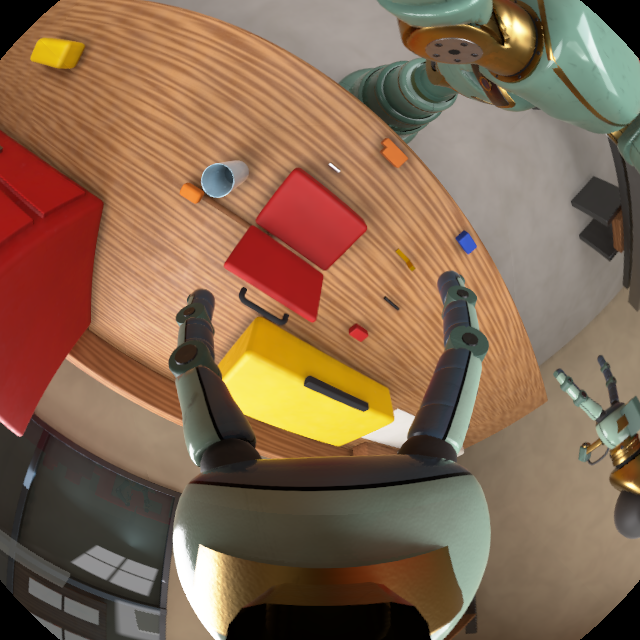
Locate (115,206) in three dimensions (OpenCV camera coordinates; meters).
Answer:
(-0.620, -0.344, 0.517)

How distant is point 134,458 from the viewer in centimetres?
123.7

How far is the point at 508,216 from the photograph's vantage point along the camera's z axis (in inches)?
51.50

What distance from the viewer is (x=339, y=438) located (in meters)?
1.016

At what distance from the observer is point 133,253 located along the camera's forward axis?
626 millimetres

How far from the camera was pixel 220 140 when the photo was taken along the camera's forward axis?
0.448m

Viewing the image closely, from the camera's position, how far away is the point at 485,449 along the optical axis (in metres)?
2.563

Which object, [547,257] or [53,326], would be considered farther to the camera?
[547,257]

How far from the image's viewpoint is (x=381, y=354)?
3.011ft

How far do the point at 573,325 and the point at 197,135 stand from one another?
3.899 m

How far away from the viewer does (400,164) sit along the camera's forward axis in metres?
0.469

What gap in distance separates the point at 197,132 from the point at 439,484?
0.693 m

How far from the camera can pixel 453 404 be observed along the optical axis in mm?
44

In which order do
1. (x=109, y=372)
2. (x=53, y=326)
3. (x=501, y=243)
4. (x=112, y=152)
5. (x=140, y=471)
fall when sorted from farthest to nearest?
(x=501, y=243), (x=140, y=471), (x=109, y=372), (x=53, y=326), (x=112, y=152)

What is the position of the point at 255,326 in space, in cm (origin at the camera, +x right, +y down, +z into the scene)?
(-19.7, 2.0, 74.3)

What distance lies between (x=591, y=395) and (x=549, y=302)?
1.483 meters

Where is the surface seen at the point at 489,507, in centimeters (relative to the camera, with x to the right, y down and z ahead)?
(217.6, 240.7, 200.8)

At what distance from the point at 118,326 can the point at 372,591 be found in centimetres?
120.3

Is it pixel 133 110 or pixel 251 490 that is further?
pixel 133 110

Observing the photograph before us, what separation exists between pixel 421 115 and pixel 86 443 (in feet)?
8.072

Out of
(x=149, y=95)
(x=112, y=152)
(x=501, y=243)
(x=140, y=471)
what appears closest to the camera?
(x=149, y=95)

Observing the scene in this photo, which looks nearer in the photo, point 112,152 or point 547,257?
point 112,152

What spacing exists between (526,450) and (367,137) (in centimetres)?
363.7
